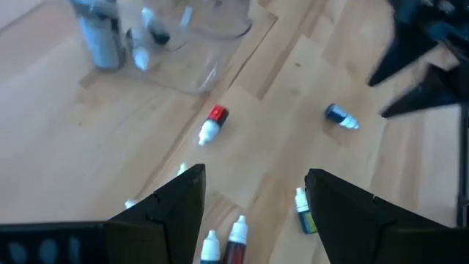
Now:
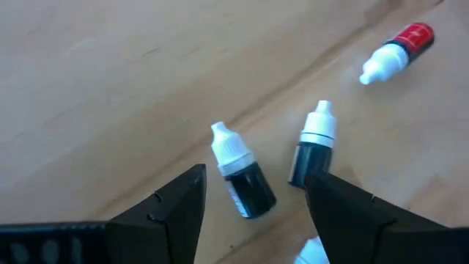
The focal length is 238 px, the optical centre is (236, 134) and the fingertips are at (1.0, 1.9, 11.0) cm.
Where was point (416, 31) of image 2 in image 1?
[216, 110]
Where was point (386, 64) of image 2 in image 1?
[208, 132]
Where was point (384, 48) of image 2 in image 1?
[205, 123]
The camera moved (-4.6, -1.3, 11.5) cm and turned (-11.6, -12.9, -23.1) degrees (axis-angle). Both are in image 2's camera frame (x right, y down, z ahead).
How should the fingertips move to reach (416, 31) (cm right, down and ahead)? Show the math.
In image 1: (216, 110)
Lens distortion: small
Corrected for the turn = (216, 110) rotated by (11.6, 12.9, 23.1) degrees = (291, 65)
Parallax in x = 291 - 416 = -125 px
Pixels from centre = 291 - 236 = 55 px
Depth = (focal length * move right - pixels from centre * move ahead) / parallax = (238 * (-4.6) - 55 * 11.5) / (-125) = (-1094.8 - 632.5) / (-125) = -1727.3 / (-125) = 13.8 cm
Right of the camera ≈ 10.6 cm
Down from the camera ≈ -6.1 cm
Offset = (right, down, depth) - fingertips = (10.6, -6.1, 13.8) - (1.0, 1.9, 11.0) = (9.6, -8.0, 2.8) cm
Between the fingers? no
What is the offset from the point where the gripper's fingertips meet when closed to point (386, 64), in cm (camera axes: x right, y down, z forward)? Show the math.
In image 1: (208, 132)
Lens distortion: small
Corrected for the turn = (208, 132) rotated by (11.6, 12.9, 23.1) degrees = (273, 84)
Parallax in x = 273 - 386 = -113 px
Pixels from centre = 273 - 236 = 37 px
Depth = (focal length * move right - pixels from centre * move ahead) / parallax = (238 * (-4.6) - 37 * 11.5) / (-113) = (-1094.8 - 425.5) / (-113) = -1520.3 / (-113) = 13.5 cm
Right of the camera = (x - centre x) * depth / focal length = (386 - 236) * 13.5 / 238 = 8.5 cm
Down from the camera = (y - centre y) * depth / focal length = (64 - 134) * 13.5 / 238 = -4.0 cm
Offset = (right, down, depth) - fingertips = (8.5, -4.0, 13.5) - (1.0, 1.9, 11.0) = (7.5, -5.9, 2.5) cm
Between the fingers? no
